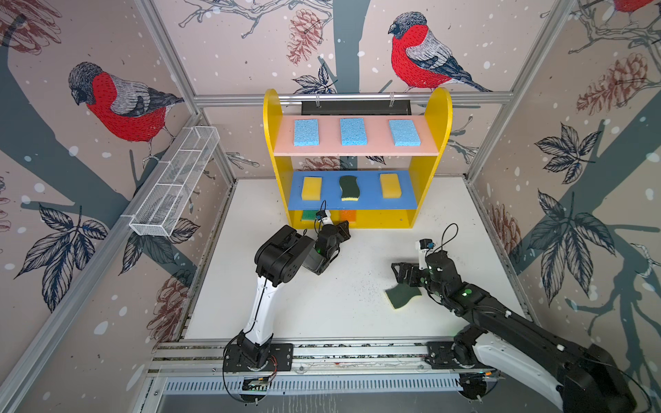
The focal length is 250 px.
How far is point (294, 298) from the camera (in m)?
0.865
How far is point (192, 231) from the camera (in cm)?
97.1
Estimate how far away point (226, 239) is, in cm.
102.6
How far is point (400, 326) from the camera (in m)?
0.811
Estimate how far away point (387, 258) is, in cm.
95.3
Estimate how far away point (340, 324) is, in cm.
81.0
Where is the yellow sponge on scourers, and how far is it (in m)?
(391, 187), 0.977 m
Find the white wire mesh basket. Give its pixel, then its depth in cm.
(191, 152), 89.0 cm
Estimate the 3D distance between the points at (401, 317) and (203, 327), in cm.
64.8
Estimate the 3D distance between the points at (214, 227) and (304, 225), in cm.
42.2
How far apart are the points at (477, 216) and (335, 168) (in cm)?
67.5
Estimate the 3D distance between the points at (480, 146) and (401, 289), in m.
0.748
